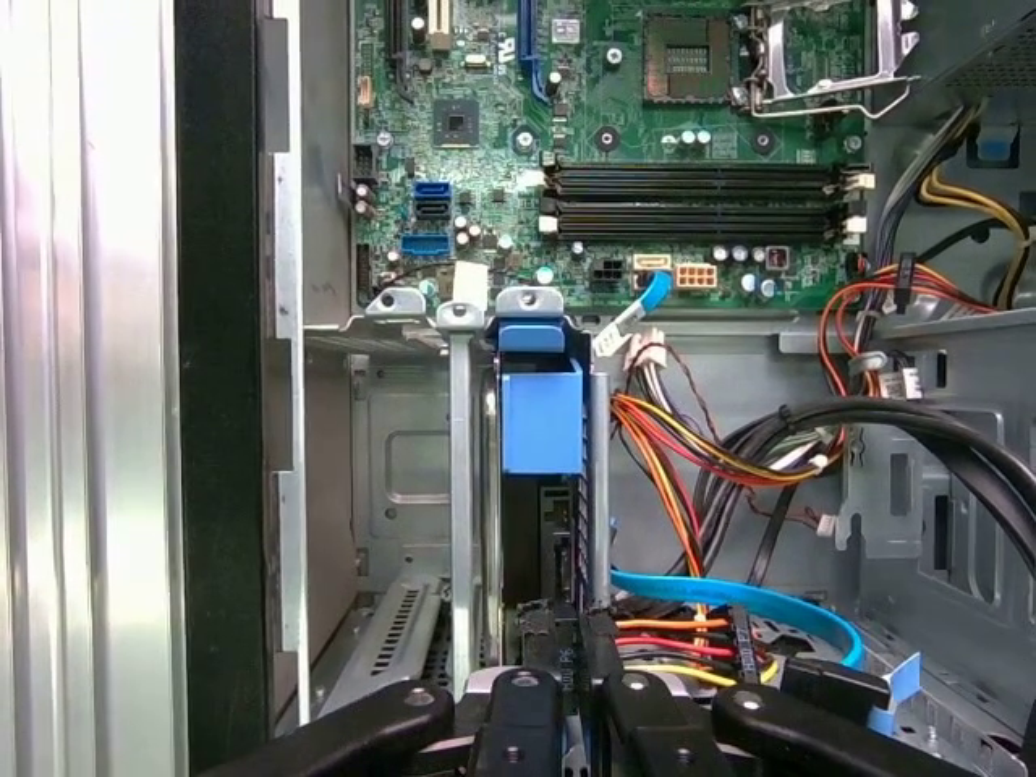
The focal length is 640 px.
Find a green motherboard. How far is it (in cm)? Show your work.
Location: (570, 106)
Edge pixels: (355, 156), (863, 156)
Span in pixels = 863 - 355 = 508 px
True span ~ 24.8 cm
Distance = focal length * true span / span in pixels = 640 * 24.8 / 508 = 31.2 cm
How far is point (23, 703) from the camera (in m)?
0.328
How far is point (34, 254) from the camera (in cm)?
32.2
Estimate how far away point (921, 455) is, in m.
0.272
